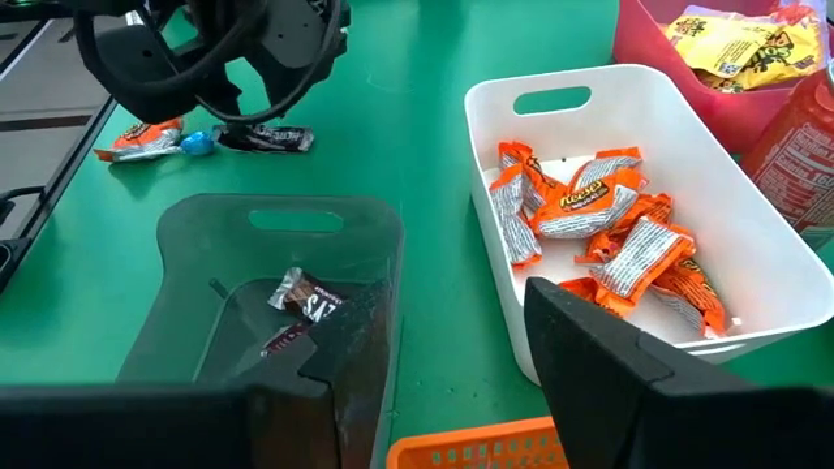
(1) If I tell the robot to shift its gripper rightward in the camera frame, will that help it reach the red can located at 789,162?
Solution: yes
(2) In a selfie-style mirrored version of this photo, is the red can located at 789,162 on the left side?
Solution: yes
